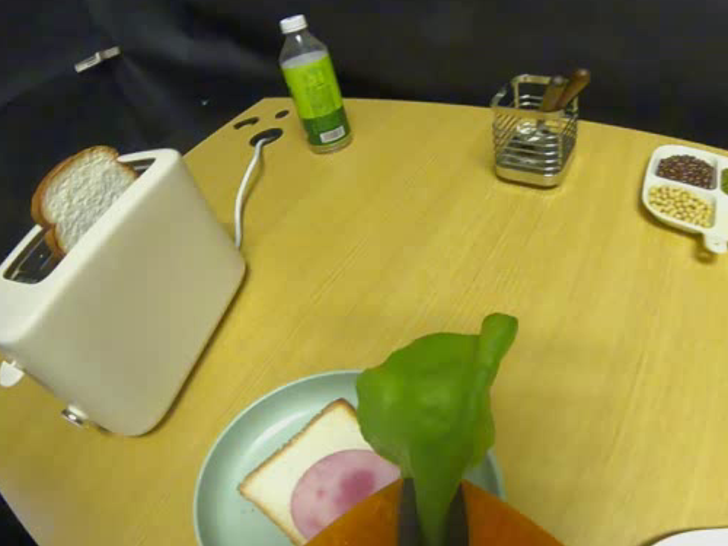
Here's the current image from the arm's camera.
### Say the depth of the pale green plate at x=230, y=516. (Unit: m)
0.265 m

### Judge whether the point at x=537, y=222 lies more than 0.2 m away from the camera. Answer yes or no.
Yes

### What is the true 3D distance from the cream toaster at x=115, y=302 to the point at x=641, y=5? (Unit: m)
0.662 m

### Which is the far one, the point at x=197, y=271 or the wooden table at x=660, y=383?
The point at x=197, y=271

